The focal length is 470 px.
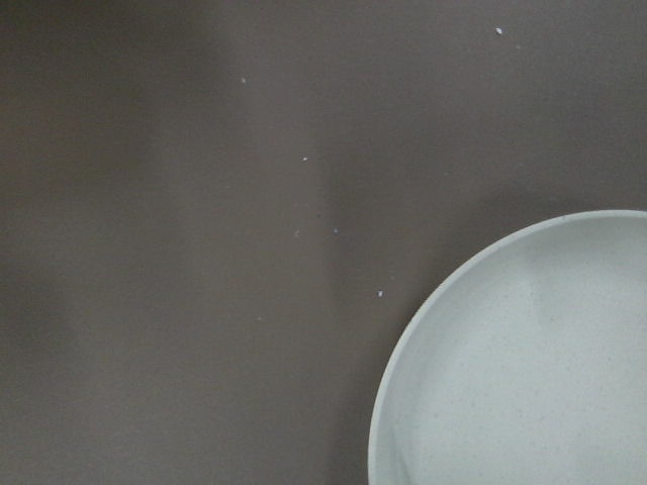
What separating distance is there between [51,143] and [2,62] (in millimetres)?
43

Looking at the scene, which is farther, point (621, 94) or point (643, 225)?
point (621, 94)

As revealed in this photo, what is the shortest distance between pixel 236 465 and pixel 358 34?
20.6 centimetres

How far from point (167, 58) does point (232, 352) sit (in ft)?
0.451

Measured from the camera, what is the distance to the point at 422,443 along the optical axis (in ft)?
0.699

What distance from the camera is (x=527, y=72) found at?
216 millimetres

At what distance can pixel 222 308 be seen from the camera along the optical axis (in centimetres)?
21.5

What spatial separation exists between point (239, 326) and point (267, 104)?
10.3 cm

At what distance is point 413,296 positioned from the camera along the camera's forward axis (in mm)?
218

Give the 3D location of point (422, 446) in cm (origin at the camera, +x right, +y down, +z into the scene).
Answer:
(4.5, 9.2, 21.3)

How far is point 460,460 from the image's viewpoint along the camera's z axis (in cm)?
21.4

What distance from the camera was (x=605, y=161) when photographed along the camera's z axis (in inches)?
8.58

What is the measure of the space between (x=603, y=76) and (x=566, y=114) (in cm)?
2.5

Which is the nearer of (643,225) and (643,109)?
(643,225)

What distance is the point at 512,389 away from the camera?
215 mm

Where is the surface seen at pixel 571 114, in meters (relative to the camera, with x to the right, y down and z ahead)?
(0.115, -0.060, 0.217)

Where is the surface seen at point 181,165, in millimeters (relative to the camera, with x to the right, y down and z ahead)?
(-65, -36, 214)

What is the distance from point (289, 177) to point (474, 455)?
15.3 centimetres

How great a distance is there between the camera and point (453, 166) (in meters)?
0.217

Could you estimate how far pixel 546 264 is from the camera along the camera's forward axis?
0.209 m
